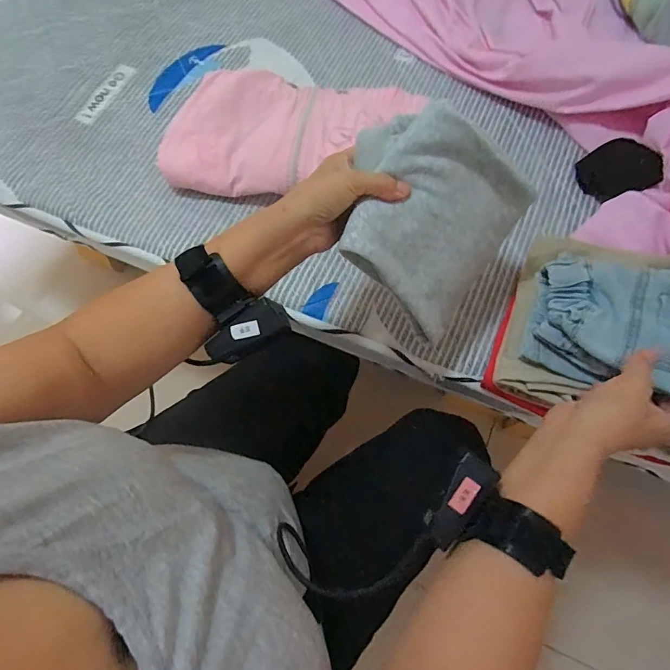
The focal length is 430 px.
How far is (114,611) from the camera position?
0.213 metres

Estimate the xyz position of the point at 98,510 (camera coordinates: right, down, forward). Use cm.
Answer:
(-12.7, 9.4, 23.2)

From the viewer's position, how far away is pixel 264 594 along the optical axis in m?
0.269

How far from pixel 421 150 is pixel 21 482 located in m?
0.351

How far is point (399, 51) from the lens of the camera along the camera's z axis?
2.244 feet

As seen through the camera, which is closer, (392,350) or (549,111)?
(392,350)

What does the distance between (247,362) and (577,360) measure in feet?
1.270

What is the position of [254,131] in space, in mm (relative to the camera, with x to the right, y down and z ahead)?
(-109, -274, 583)

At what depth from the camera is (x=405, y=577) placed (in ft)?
1.402

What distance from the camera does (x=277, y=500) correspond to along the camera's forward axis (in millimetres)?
439

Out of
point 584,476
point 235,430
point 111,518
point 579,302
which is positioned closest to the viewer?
point 111,518

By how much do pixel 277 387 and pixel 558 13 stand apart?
73.3 centimetres

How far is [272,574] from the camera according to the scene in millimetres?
294

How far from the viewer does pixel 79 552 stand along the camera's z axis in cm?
21.5

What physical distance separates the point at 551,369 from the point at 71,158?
2.218 feet

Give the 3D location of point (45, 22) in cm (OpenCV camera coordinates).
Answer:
(-48.0, -51.8, 71.6)

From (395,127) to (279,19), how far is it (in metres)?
0.513

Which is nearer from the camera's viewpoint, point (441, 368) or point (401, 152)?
point (401, 152)

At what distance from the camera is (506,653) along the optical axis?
0.273m

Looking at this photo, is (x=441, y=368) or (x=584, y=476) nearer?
(x=584, y=476)

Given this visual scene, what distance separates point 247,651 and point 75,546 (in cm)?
10.5

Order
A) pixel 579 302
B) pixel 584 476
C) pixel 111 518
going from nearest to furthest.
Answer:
pixel 111 518
pixel 584 476
pixel 579 302

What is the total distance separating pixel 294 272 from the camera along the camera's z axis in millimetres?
542
